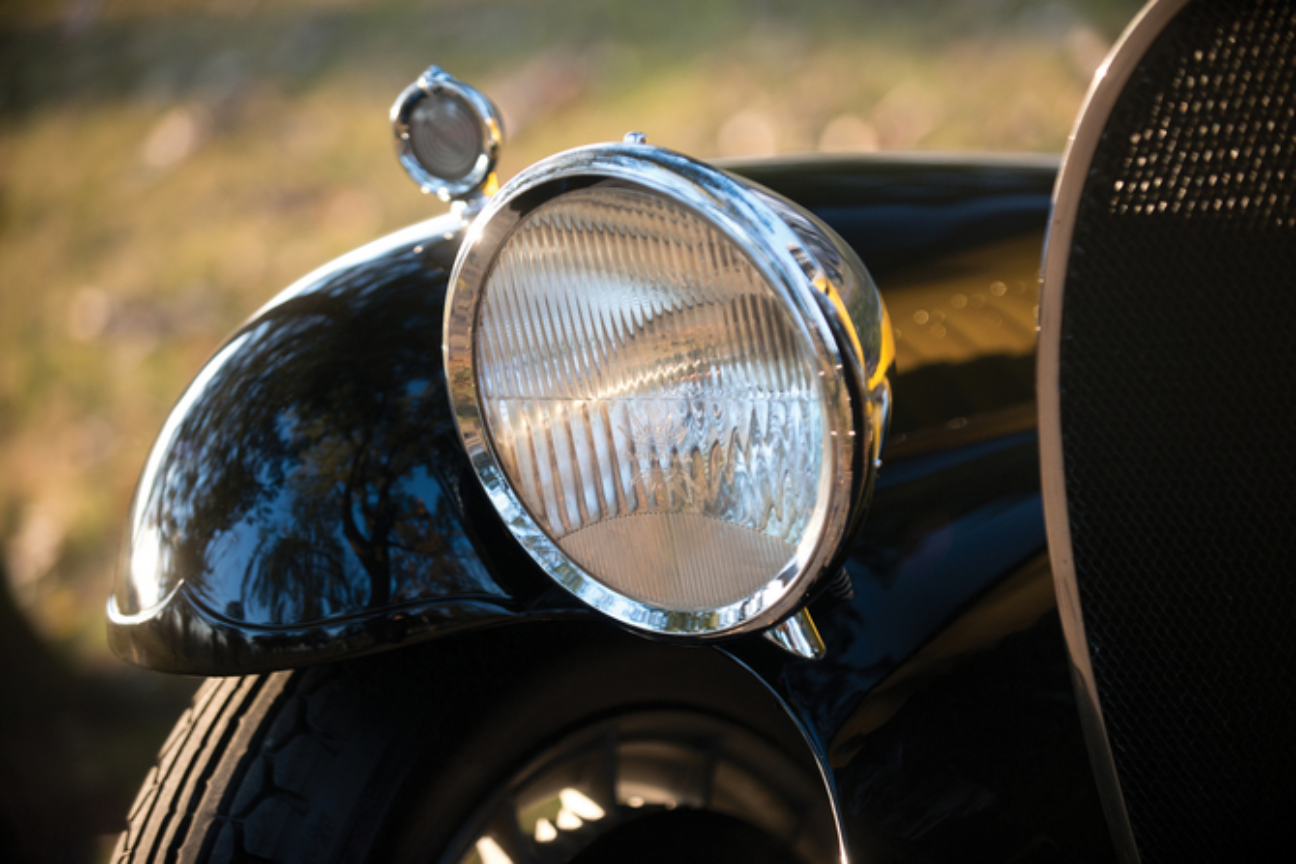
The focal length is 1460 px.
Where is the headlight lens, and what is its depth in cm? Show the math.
Pixel: (650, 399)
Opposite edges: (527, 174), (774, 615)
Span in the image = sqrt((774 - 527)^2 + (615 - 174)^2) = 505 px
Physical span: about 27.3 cm
Distance from the camera = focal length * physical span / span in the image = 1460 * 27.3 / 505 = 78.9 cm
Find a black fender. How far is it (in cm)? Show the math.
Pixel: (380, 453)
Opposite edges: (117, 584), (1045, 205)
Span in the image = sqrt((1045 - 117)^2 + (584 - 205)^2) = 1002 px
Physical span: about 63.1 cm
Distance from the camera = focal length * physical span / span in the image = 1460 * 63.1 / 1002 = 91.9 cm
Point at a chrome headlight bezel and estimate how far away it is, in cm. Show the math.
Pixel: (788, 279)
Opposite edges: (567, 151), (823, 569)
Span in the image = sqrt((823 - 567)^2 + (569 - 151)^2) = 490 px
Physical span: about 23.8 cm
Distance from the camera = focal length * physical span / span in the image = 1460 * 23.8 / 490 = 70.9 cm
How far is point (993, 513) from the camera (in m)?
0.96
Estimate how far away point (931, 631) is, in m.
0.87
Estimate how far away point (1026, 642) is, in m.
0.89
